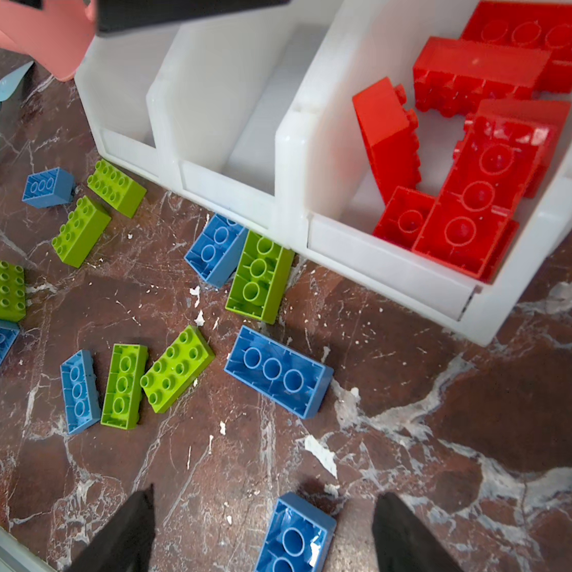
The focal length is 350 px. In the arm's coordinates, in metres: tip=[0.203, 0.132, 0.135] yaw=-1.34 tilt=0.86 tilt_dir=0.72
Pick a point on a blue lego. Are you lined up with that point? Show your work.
Blue lego: pixel (285, 559)
Going straight down, the gripper lands at: (359, 454)
Error right in the image: about -0.040 m
Error up in the image: about -0.050 m
Image right, in the arm's axes = (cos(yaw), sin(yaw)) = (cos(-1.34), sin(-1.34)) = (0.229, -0.973)
Image up, in the arm's axes = (-sin(yaw), cos(yaw)) = (0.973, 0.229)
Move = error right * image right + error up * image up = -0.040 * (0.229, -0.973) + (-0.050) * (0.973, 0.229) = (-0.058, 0.027) m
Goal = tip + move = (0.203, 0.132) + (-0.058, 0.027) = (0.145, 0.159) m
Distance to move = sqrt((-0.058)^2 + 0.027^2) = 0.064 m
Lined up (within 0.02 m)? 0.064 >= 0.02, so no
